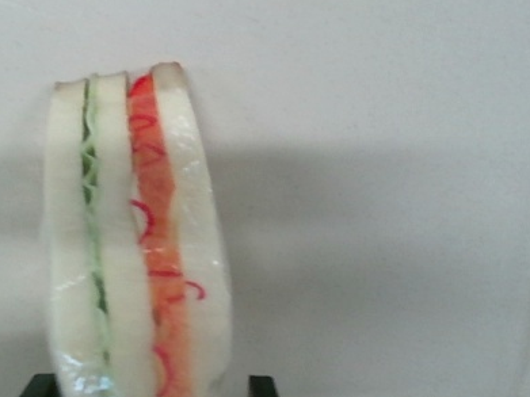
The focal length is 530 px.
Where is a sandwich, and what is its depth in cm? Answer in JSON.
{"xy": [137, 304], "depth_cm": 13.5}
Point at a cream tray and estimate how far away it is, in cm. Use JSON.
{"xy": [435, 100], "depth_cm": 20.8}
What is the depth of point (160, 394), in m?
0.13
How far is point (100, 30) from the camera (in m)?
0.18
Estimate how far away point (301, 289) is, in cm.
22.4
